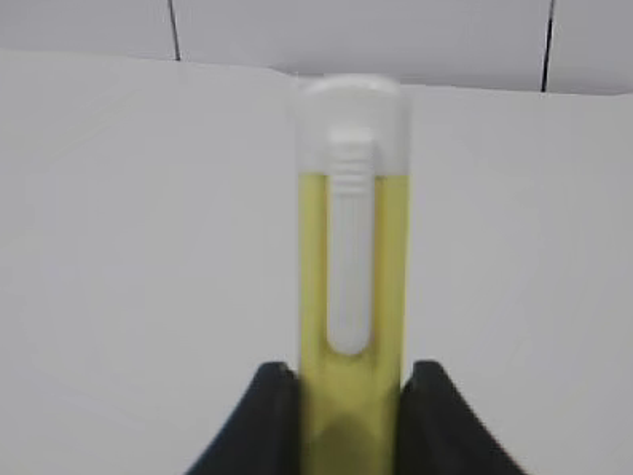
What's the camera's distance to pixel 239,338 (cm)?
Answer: 44.8 cm
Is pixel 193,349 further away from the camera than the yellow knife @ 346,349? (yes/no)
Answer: Yes
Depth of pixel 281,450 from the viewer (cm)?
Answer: 9.1 cm
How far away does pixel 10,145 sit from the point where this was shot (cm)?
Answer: 72.1 cm
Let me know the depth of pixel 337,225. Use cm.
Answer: 10.2 cm
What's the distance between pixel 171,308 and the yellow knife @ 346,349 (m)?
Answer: 0.387 m
